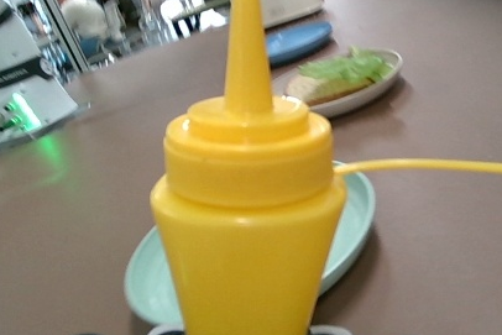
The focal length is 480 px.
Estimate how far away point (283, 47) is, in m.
0.931
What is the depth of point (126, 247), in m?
0.452
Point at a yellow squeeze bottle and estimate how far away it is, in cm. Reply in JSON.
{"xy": [249, 197], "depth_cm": 10.5}
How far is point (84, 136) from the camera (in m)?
0.879
